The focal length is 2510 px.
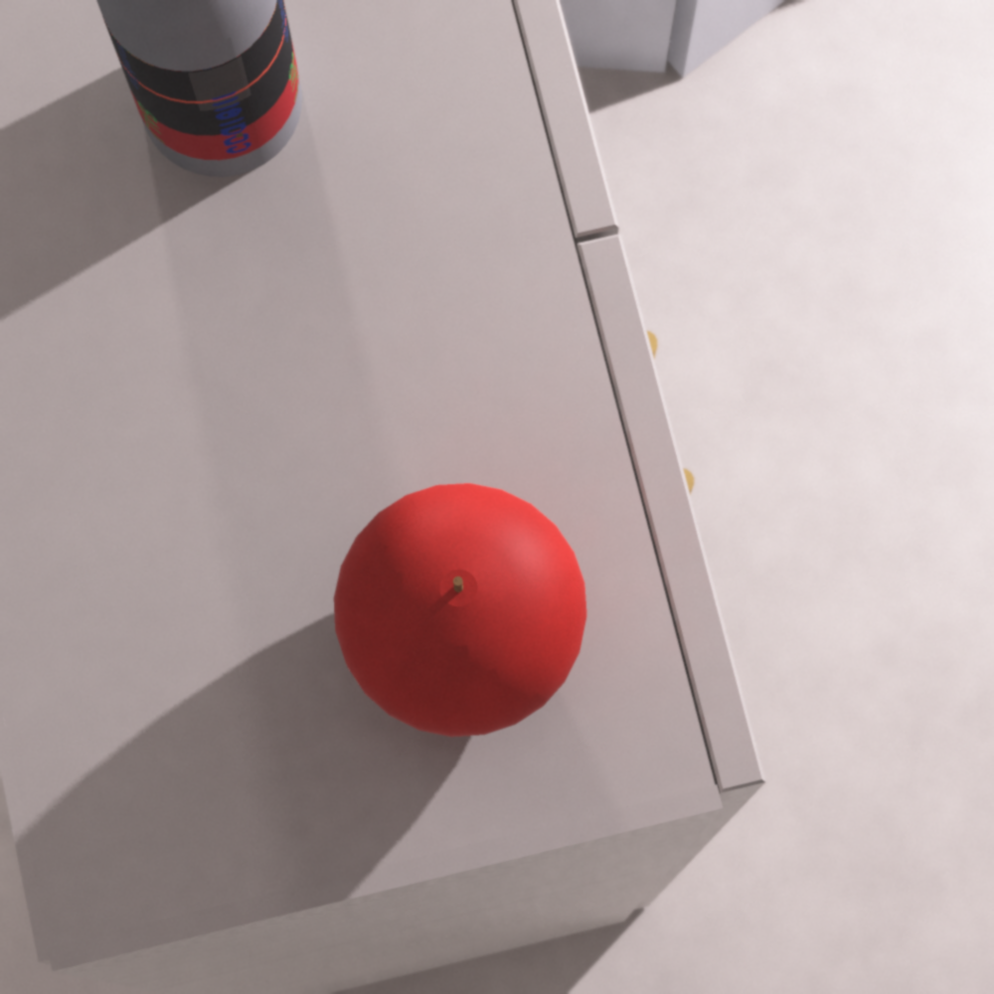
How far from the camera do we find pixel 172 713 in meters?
0.749

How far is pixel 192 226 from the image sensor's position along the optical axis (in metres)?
0.782

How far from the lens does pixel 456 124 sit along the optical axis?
0.789 meters

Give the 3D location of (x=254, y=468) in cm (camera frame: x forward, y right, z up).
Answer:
(76.5, -7.4, 0.9)

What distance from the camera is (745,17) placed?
1.423 metres

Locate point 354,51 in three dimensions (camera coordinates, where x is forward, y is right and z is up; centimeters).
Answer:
(79.5, -4.5, 14.1)

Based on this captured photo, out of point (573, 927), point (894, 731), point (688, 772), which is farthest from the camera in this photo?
point (894, 731)

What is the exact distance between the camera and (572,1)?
135.7 cm

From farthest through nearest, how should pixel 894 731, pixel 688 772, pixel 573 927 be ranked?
pixel 894 731, pixel 573 927, pixel 688 772

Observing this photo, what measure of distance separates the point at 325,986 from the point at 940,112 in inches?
23.83

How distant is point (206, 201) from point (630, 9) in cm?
62.4

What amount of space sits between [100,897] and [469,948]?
50.4 cm

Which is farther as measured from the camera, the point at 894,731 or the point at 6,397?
the point at 894,731

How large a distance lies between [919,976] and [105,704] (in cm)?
70.2

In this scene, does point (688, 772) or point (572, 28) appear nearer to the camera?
point (688, 772)

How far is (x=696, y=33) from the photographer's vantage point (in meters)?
1.384

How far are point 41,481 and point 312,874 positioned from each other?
0.477ft

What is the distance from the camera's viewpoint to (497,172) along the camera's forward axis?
78.6 centimetres

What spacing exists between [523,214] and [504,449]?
2.98 inches

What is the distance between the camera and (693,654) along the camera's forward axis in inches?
29.63

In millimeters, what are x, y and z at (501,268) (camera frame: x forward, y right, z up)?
(779, 1, 71)

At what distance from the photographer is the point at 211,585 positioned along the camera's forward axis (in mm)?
757

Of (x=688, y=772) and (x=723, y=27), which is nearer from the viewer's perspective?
(x=688, y=772)
